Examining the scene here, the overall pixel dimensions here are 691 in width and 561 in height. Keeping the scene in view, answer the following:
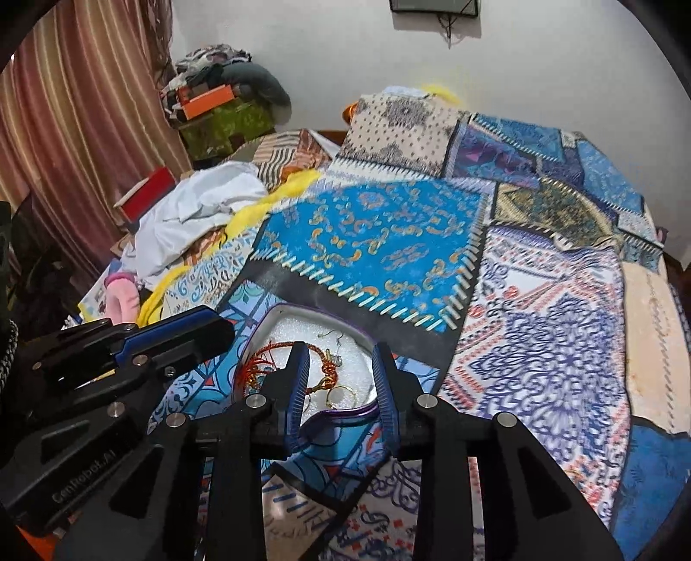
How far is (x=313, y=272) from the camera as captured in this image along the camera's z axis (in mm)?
239

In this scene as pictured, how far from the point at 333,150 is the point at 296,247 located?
752mm

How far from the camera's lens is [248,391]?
156 mm

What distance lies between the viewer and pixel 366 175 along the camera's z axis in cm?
48.0

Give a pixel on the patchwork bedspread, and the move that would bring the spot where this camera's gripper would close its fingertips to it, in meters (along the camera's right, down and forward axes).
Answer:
(389, 242), offset (0.051, -0.079, 0.130)

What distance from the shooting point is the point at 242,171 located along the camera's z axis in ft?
2.732

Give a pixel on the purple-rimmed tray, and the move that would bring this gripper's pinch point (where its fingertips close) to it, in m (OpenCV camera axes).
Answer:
(277, 315), offset (-0.046, -0.014, 0.068)

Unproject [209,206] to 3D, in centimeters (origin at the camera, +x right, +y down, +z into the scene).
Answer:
(-33.3, -20.8, 62.0)

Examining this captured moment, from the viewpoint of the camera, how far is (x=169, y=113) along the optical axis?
3.752ft

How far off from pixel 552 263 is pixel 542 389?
0.486 feet

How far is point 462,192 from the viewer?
13.45 inches

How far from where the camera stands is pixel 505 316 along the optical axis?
0.599ft

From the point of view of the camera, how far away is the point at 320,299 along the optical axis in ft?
0.742

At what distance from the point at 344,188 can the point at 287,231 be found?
96mm

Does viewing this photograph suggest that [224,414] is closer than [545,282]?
Yes

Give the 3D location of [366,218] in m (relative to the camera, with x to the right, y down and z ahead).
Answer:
(0.032, -0.072, 0.281)

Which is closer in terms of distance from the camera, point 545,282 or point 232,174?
point 545,282

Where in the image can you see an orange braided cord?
(264, 360)

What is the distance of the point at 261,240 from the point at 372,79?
1334 mm

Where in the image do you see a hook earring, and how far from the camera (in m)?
[333,341], 0.182 m

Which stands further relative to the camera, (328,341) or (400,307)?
(400,307)
